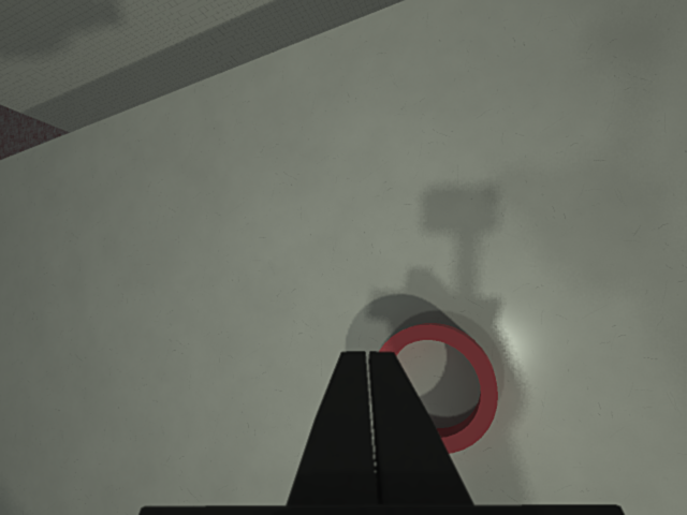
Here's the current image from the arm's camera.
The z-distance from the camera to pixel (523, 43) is 0.33 metres.
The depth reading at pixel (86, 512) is 0.44 metres.
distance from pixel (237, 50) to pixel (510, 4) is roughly 0.44 metres
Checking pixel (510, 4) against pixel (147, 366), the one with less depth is pixel (510, 4).
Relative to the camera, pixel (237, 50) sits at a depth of 0.62 metres.
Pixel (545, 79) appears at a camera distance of 0.33 metres.
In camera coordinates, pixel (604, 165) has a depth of 0.30 metres.
